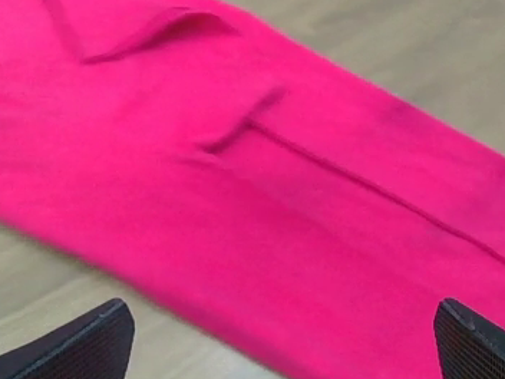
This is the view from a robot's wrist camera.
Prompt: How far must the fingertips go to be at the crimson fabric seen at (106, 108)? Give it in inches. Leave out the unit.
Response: 11.4

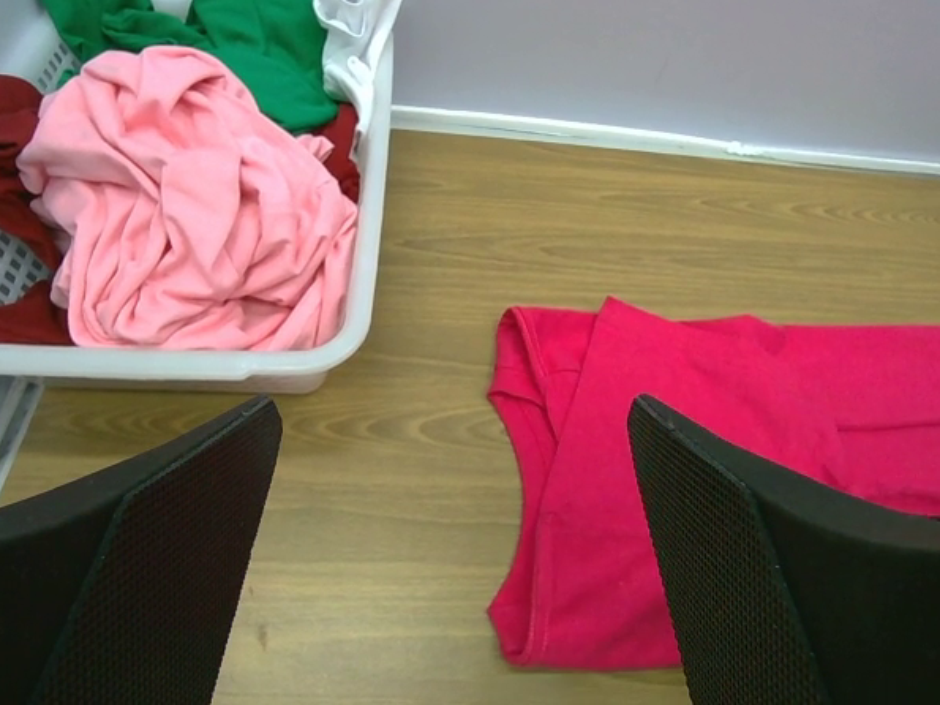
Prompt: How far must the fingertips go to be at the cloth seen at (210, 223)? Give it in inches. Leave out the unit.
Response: 10.0

